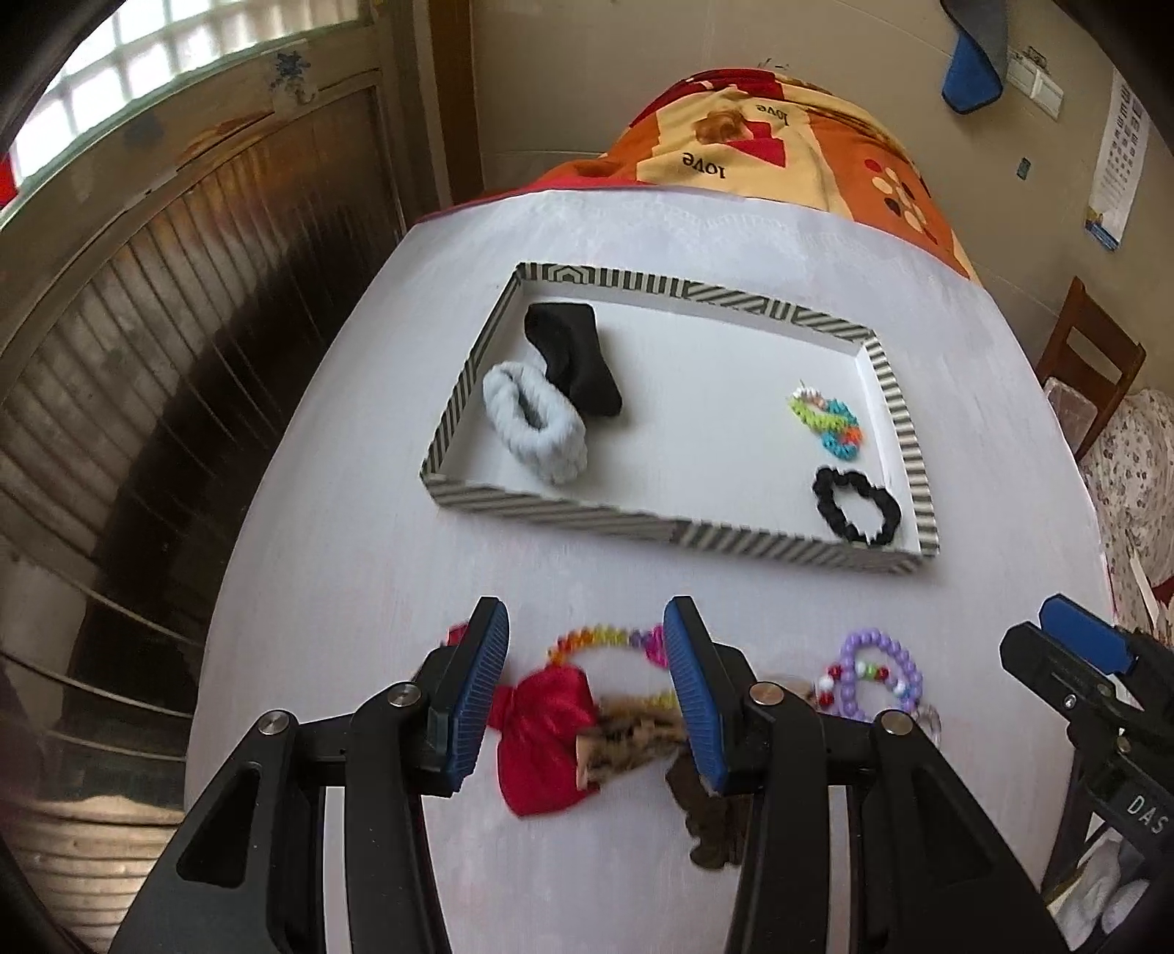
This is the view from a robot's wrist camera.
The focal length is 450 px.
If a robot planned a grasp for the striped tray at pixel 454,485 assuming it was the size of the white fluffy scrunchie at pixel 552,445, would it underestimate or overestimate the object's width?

Underestimate

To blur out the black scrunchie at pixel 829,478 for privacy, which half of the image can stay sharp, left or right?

Left

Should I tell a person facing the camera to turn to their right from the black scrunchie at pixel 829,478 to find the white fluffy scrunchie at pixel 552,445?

Yes

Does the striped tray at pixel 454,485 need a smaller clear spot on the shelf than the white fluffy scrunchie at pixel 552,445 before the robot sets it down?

No

